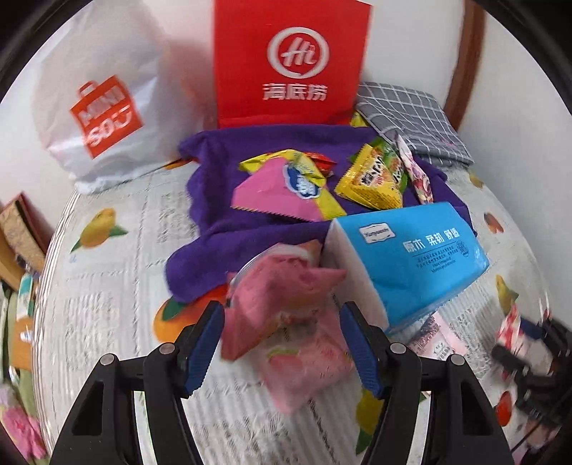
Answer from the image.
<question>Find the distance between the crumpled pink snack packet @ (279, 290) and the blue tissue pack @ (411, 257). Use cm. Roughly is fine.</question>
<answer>about 9 cm</answer>
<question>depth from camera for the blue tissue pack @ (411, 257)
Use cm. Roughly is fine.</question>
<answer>about 13 cm</answer>
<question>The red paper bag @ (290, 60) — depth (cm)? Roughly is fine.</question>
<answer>about 22 cm</answer>
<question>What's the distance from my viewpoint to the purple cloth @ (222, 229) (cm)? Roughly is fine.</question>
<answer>about 17 cm</answer>
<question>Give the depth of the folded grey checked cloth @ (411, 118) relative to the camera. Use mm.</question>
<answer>about 364 mm</answer>
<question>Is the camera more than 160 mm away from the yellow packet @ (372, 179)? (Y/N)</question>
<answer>Y</answer>
